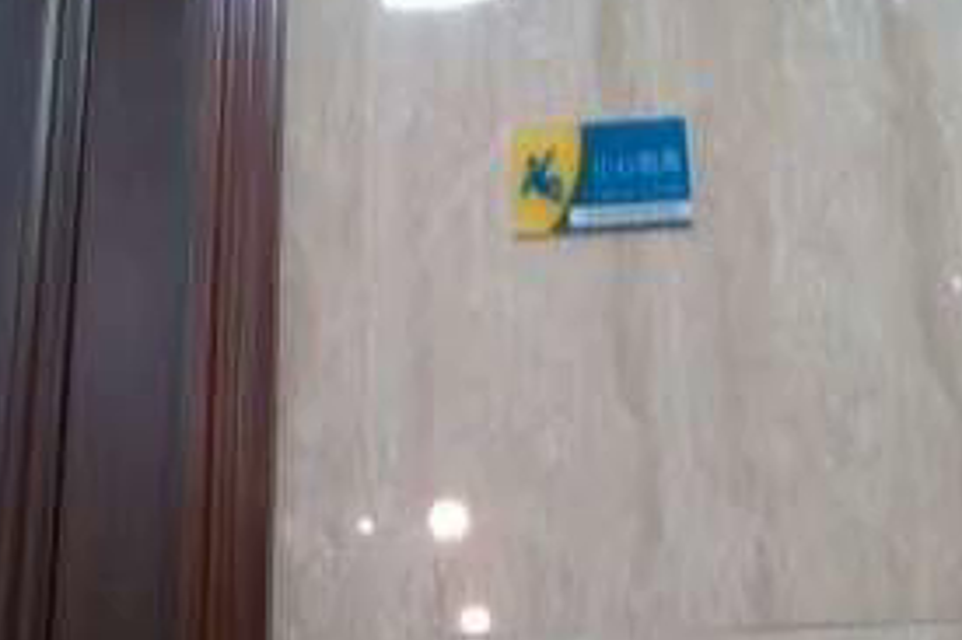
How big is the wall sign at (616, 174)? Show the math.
Actual span ≈ 11.7 cm
Endpoints: (513, 182), (687, 169)
Span in the image = √((687 − 513)² + (182 − 169)²) = 174 px
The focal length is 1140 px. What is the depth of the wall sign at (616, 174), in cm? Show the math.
Distance from the camera = focal length × actual span / span in the image = 1140 × 11.7 / 174 = 76.7 cm
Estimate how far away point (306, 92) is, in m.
0.79
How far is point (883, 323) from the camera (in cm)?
72.6
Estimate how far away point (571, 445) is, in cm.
71.4
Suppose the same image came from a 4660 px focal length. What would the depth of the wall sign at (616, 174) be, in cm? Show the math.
Distance from the camera = focal length × actual span / span in the image = 4660 × 11.7 / 174 = 313.3 cm
